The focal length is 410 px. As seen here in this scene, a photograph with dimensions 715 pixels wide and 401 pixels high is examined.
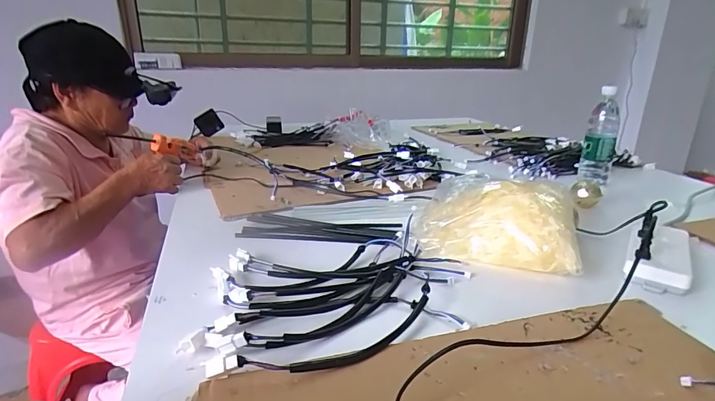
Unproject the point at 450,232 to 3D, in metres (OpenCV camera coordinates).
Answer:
(0.143, 0.050, 0.637)

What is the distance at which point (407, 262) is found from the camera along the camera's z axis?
1.862 ft

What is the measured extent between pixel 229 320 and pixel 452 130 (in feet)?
4.524

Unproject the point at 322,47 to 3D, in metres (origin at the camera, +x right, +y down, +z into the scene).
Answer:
(-0.194, -0.855, 2.292)

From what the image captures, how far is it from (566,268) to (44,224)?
843 mm

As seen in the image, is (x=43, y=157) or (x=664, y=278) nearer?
(x=664, y=278)

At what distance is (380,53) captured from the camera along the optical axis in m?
2.519

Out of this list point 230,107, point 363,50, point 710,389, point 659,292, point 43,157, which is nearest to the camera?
point 710,389

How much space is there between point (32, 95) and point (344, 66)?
1653 mm

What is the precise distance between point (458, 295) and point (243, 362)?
0.290 metres

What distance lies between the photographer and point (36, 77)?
870 millimetres

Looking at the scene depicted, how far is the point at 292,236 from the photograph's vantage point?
692 mm

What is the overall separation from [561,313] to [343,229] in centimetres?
34.5

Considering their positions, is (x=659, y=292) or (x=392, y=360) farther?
(x=659, y=292)

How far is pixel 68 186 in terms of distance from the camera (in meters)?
0.795

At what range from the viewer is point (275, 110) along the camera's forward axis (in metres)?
2.273

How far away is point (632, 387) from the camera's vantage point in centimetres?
38.1

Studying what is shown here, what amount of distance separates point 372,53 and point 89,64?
1853mm

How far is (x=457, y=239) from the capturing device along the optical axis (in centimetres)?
62.5

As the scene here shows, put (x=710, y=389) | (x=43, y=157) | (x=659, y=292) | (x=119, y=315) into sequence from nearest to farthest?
(x=710, y=389), (x=659, y=292), (x=43, y=157), (x=119, y=315)

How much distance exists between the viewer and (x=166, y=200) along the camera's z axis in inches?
43.97

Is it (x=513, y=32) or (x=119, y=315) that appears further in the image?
(x=513, y=32)

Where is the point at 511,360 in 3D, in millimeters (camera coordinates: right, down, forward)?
(153, 159, 410)
